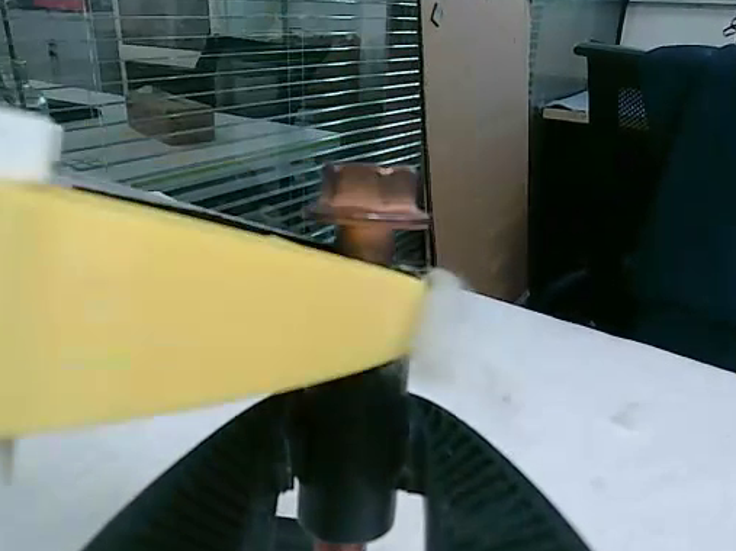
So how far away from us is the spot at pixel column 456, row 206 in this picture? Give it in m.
1.35 m
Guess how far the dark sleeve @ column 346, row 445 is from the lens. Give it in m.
0.12 m
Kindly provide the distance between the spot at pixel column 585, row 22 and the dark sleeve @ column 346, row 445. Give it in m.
1.82 m
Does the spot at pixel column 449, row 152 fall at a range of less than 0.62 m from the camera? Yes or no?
no
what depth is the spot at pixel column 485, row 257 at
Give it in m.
1.50 m
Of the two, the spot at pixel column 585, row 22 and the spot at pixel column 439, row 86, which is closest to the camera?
the spot at pixel column 439, row 86
